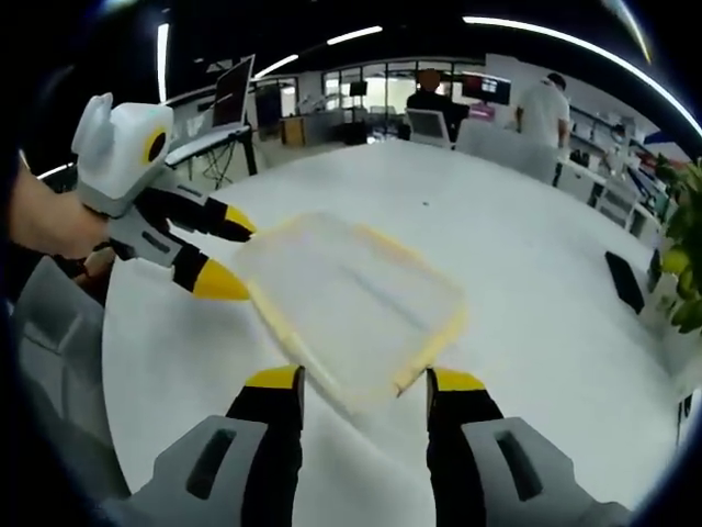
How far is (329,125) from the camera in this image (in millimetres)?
4433

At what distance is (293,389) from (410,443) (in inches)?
4.23

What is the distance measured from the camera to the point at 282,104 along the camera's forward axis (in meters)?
4.330

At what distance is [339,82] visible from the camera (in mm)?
4333

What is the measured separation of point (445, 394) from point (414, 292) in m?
0.163

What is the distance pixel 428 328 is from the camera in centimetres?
20.4

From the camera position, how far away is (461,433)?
0.052m

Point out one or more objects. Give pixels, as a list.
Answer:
- potted plant [686,258]

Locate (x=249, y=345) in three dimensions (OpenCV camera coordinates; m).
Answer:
(-0.104, 0.074, 0.191)

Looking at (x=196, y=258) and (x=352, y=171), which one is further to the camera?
(x=352, y=171)

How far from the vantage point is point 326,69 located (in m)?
4.204

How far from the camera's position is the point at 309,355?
18.3cm

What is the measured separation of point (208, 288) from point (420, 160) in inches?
27.13

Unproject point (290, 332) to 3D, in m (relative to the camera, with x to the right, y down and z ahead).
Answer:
(-0.065, 0.060, 0.201)

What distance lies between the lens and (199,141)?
58.0cm

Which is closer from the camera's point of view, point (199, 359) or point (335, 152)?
point (199, 359)

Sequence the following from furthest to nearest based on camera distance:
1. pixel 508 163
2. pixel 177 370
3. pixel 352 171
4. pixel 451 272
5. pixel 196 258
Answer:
pixel 508 163 → pixel 352 171 → pixel 451 272 → pixel 177 370 → pixel 196 258

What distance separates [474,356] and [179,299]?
342 millimetres
